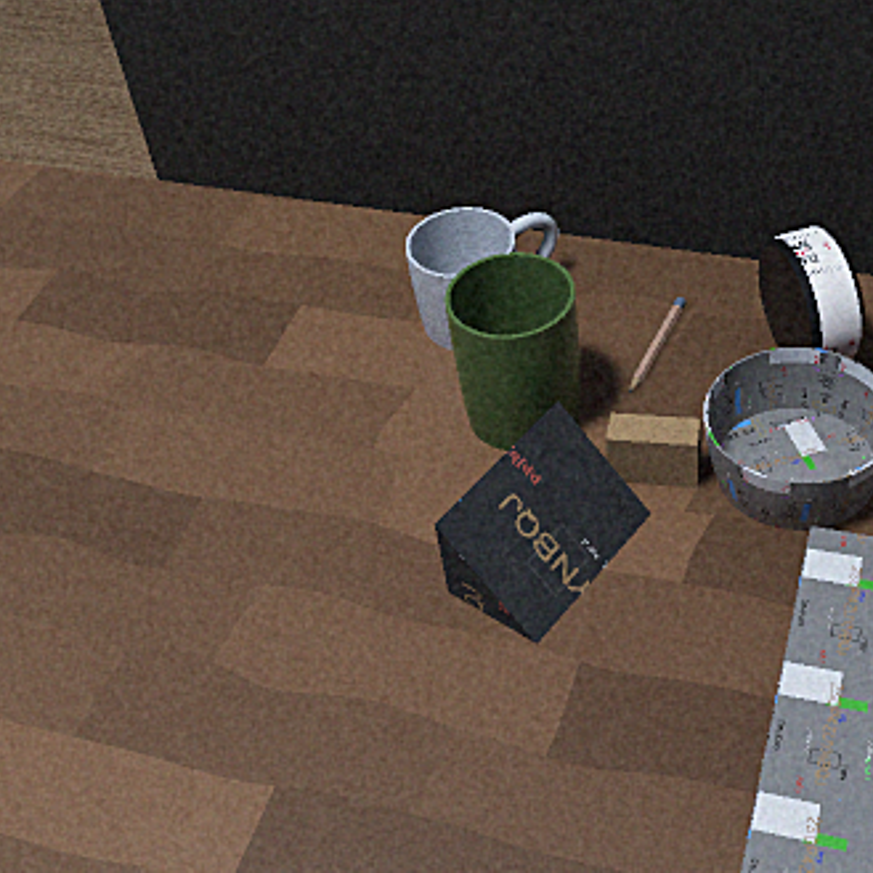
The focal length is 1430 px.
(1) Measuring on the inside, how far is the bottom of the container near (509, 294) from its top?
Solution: 90 mm
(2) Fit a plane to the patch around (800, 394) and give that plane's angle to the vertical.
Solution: 12°
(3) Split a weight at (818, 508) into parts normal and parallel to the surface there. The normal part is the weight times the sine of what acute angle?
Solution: 9°
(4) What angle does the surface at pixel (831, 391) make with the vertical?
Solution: 9°
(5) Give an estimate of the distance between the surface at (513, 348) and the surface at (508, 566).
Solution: 123 mm
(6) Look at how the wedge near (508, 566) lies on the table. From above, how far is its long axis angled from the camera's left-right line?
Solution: 50°
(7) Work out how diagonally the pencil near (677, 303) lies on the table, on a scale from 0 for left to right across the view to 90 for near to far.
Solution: 63°
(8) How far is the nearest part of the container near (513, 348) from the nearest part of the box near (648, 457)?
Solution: 31 mm
